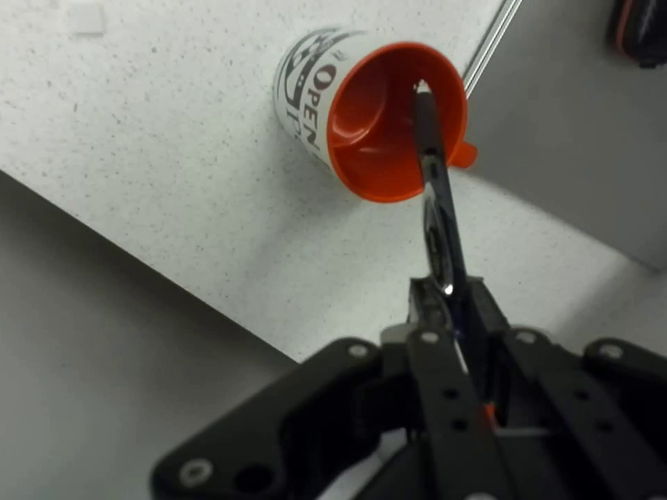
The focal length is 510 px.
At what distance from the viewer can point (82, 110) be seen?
29.3 cm

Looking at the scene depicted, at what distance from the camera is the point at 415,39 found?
0.346 metres

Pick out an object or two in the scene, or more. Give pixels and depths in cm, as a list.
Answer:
- thin dark pen (437, 194): 18.1 cm

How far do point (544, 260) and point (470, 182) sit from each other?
14.0cm

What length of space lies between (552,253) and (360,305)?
0.679 feet

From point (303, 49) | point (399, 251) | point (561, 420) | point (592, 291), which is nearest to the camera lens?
point (561, 420)

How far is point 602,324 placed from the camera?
23.06 inches

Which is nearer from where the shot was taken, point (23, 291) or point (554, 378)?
point (554, 378)

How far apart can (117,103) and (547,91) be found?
310mm

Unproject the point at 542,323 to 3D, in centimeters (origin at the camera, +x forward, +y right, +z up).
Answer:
(54.5, 22.7, -8.0)

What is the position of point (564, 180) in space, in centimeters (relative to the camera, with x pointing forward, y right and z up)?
(44.7, 20.6, 6.2)

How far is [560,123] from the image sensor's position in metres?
0.414

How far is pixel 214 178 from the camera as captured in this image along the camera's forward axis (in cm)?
33.8

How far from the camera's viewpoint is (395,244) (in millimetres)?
421

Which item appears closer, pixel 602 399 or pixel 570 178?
pixel 602 399

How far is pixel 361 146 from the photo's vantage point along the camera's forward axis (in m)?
0.342

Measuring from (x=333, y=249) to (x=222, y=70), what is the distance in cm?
15.5

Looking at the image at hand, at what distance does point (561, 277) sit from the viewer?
0.519m
